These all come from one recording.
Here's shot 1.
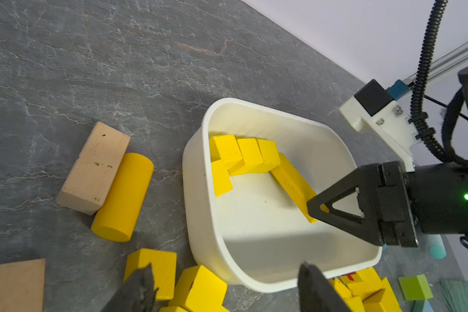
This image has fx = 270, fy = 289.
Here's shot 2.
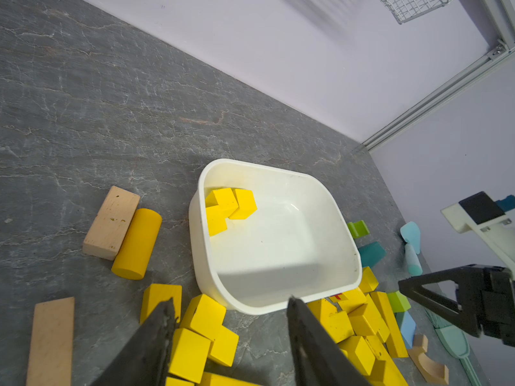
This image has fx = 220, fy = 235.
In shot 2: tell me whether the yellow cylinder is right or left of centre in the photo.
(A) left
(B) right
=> (A) left
